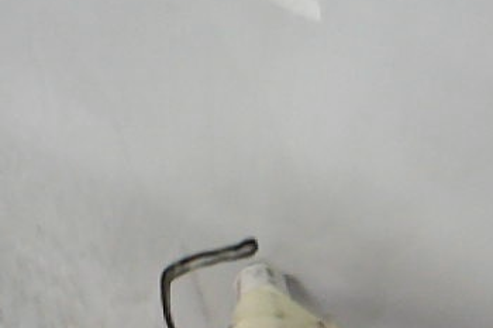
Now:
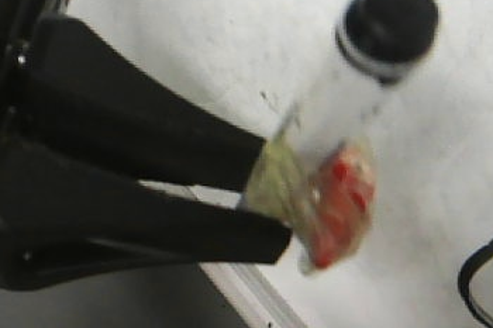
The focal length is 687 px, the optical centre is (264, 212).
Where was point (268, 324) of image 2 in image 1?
out of view
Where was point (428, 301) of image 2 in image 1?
out of view
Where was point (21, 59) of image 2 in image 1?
out of view
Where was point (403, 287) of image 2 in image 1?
out of view
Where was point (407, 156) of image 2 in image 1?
out of view
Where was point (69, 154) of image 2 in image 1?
out of view
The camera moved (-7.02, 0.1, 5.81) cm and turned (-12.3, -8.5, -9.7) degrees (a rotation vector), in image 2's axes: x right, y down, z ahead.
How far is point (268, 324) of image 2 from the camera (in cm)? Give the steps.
Match in image 1: out of view, so can't triangulate
Estimated depth ~ 26.2 cm
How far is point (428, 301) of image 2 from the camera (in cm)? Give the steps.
Match in image 1: out of view, so can't triangulate
Estimated depth ~ 21.4 cm
